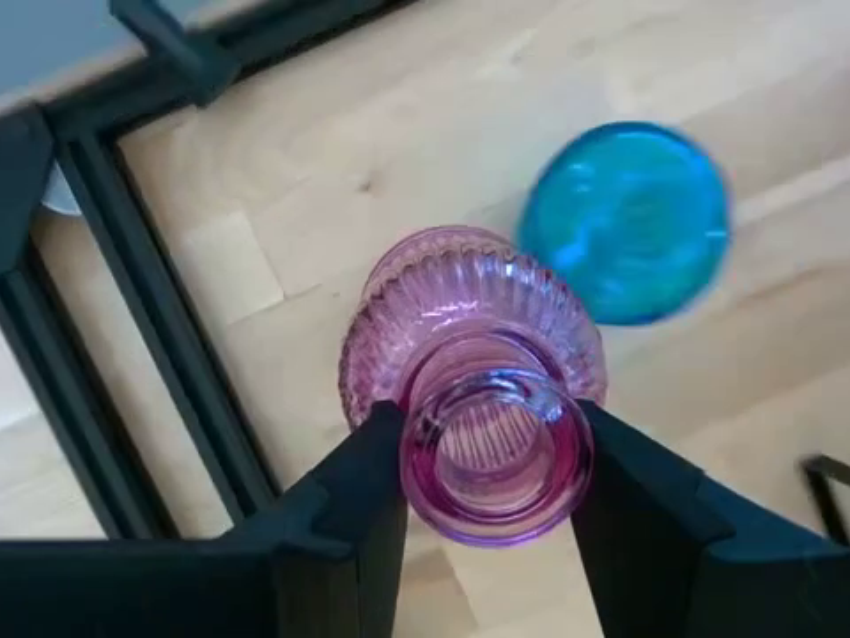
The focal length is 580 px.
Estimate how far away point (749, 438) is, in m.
0.279
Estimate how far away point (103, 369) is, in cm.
26.5
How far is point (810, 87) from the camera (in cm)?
26.9
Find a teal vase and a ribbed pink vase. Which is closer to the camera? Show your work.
Teal vase: at (631, 222), depth ≈ 18.2 cm
Ribbed pink vase: at (471, 357), depth ≈ 9.9 cm
Compare the depths: 9.9 < 18.2
Closer to the camera: ribbed pink vase
